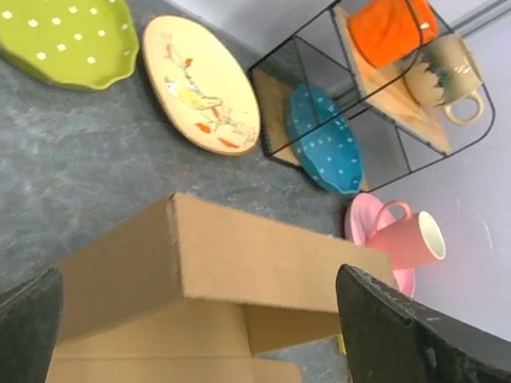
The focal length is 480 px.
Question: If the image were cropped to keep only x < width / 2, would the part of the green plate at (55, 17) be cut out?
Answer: no

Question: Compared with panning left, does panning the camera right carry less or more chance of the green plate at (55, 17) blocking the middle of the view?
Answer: less

